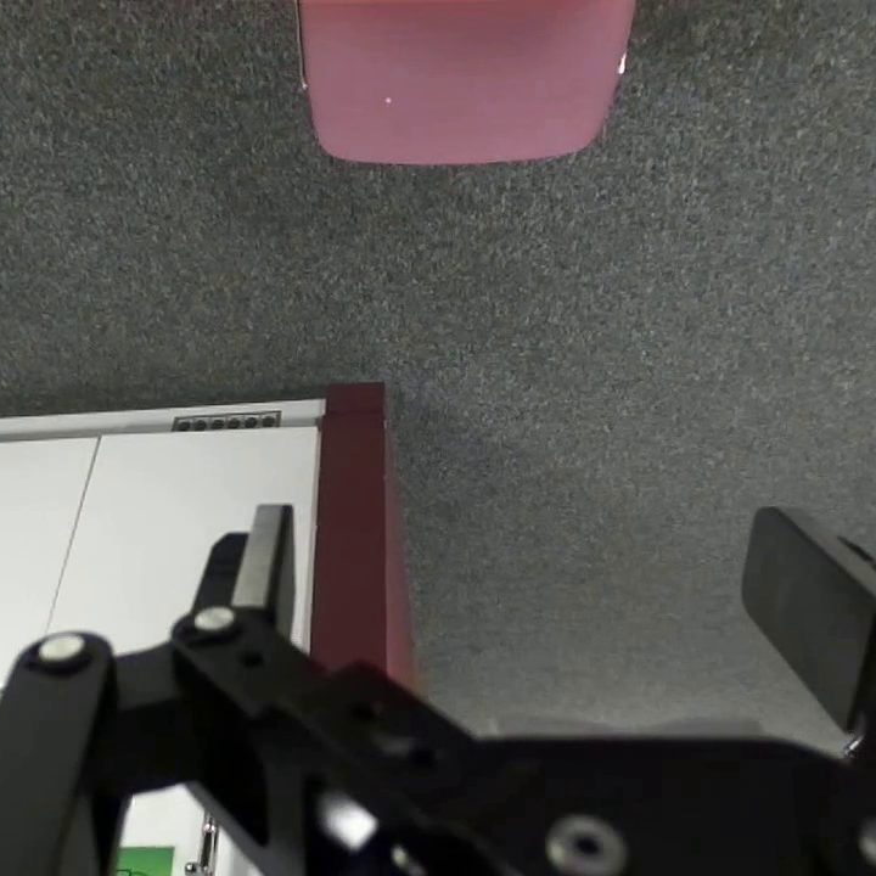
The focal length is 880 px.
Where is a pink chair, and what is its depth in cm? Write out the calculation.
Location: (461, 85)
Edge pixels: (303, 82), (618, 82)
Span in pixels = 618 - 303 = 315 px
Real span ≈ 42.1 cm
Depth = focal length · real span / span in pixels = 880 · 42.1 / 315 = 117.6 cm
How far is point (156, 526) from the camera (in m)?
2.18
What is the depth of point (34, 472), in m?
2.32
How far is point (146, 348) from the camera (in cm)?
224.3
